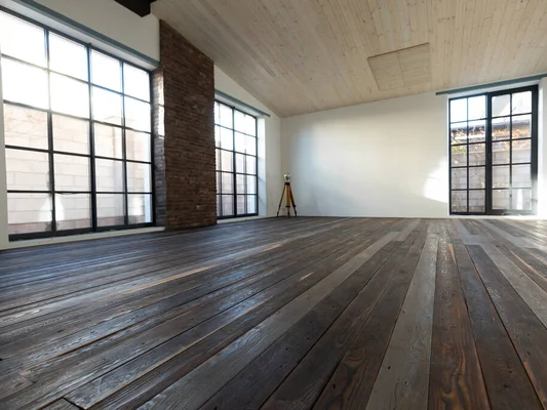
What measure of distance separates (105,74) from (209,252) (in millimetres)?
3315

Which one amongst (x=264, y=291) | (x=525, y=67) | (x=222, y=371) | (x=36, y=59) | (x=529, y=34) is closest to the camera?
(x=222, y=371)

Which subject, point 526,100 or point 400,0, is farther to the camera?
point 526,100

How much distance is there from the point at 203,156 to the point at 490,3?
16.1ft

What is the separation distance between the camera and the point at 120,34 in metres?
4.19

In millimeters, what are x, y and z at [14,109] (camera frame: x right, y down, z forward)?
(-2825, -1050, 3343)

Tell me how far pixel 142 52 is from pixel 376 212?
221 inches

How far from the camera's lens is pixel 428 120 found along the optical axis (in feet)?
20.9

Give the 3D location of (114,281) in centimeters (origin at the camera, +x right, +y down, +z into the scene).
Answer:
(-93, 45, 177)

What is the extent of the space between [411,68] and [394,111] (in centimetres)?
138

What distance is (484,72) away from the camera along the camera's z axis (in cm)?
544

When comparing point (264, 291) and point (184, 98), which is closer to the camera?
point (264, 291)

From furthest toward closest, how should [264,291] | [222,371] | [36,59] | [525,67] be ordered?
[525,67] > [36,59] > [264,291] > [222,371]

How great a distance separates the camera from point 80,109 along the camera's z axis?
155 inches

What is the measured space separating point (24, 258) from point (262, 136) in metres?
5.70

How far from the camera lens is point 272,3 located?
13.7 feet

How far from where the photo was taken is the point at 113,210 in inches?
169

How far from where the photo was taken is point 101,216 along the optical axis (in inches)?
163

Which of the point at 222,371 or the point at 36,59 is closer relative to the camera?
the point at 222,371

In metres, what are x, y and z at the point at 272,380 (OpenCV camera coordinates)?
(0.00, 0.45, 0.75)

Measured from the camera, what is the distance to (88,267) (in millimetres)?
2179

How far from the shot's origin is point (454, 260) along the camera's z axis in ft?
6.75

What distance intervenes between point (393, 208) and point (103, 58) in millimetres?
6140
